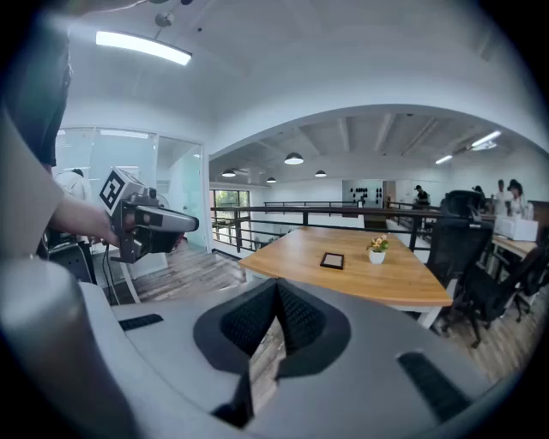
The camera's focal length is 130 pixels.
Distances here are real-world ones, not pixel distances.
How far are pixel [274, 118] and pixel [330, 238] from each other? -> 1.75 m.
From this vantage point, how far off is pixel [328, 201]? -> 5.99 m.
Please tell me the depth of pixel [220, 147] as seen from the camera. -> 2.26 m.
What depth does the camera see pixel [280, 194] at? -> 6.99 m.
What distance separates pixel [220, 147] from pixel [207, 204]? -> 1.18 m.
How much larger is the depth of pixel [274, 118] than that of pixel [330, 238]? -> 0.59 m.
